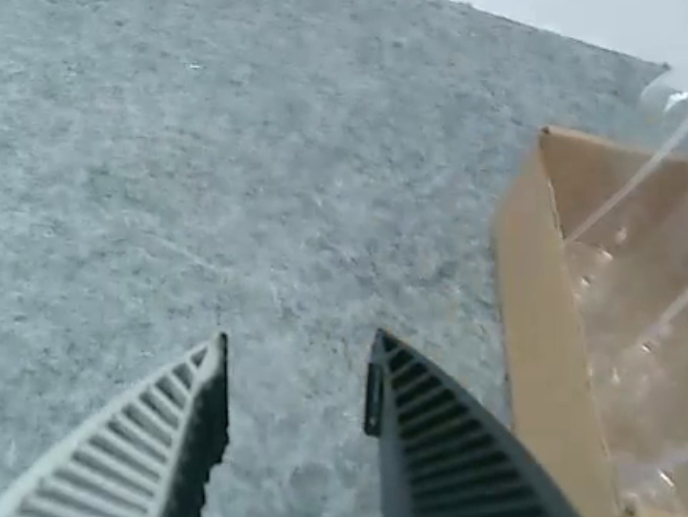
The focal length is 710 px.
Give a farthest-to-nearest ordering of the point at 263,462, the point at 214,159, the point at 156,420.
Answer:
the point at 214,159 > the point at 263,462 > the point at 156,420

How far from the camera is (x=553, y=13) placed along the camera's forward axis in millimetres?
435

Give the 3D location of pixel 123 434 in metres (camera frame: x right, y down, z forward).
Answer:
(-0.031, 0.025, 0.099)

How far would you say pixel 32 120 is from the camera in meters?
0.286

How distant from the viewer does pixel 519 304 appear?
0.845 ft

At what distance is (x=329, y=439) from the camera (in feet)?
0.731

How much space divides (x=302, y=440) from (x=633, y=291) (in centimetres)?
15.8

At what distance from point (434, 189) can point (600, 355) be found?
97mm

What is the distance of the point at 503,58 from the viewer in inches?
15.98

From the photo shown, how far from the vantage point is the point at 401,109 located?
350 mm

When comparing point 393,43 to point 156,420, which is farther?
point 393,43

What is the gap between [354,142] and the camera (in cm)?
32.5

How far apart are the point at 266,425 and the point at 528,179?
0.134m

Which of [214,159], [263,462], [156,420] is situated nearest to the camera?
[156,420]

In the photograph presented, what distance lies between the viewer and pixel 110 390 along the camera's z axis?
0.216 m

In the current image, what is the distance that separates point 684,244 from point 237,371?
0.459ft

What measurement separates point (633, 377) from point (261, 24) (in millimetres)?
248

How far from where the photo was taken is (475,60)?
0.398 m

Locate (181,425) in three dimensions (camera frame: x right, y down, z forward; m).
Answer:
(-0.024, 0.024, 0.103)

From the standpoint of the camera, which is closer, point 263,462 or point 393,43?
point 263,462

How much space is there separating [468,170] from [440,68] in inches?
3.26

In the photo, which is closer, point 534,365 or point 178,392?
point 178,392

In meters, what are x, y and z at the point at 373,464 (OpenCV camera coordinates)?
(0.009, 0.063, 0.220)
